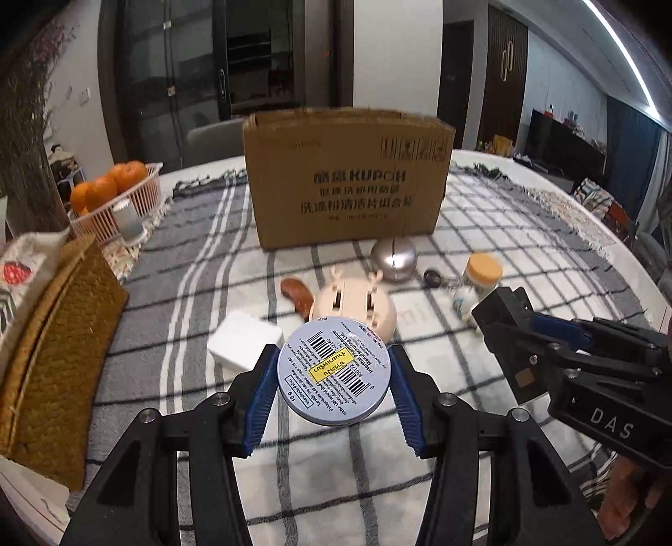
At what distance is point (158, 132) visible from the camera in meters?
1.151

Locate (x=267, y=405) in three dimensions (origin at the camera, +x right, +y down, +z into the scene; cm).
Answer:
(-2.6, 4.7, 9.2)

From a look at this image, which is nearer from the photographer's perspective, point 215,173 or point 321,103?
point 215,173

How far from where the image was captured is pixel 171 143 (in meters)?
1.233

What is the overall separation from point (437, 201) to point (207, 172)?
559 millimetres

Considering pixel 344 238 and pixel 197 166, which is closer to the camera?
pixel 344 238

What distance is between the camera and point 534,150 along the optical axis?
2206 mm

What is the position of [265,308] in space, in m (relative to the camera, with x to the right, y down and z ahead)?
(-0.065, 0.022, 0.242)

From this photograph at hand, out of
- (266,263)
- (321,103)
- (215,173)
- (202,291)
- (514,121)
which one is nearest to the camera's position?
(202,291)

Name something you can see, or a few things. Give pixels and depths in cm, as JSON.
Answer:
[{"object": "charger", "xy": [243, 346], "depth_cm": 18.7}, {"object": "round tin", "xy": [333, 371], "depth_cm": 10.2}, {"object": "checked counter", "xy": [524, 234], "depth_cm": 35.2}, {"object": "cardboard box", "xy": [348, 180], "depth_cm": 25.5}]

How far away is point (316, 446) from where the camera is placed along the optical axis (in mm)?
153

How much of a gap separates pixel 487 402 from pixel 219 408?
0.648 ft

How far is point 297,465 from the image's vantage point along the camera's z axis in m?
0.142

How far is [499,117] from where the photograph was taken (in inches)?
78.74

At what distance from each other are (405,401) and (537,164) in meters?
3.718

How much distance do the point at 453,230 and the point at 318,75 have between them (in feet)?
5.189

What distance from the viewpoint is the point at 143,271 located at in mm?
283

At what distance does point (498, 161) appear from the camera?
0.723 m
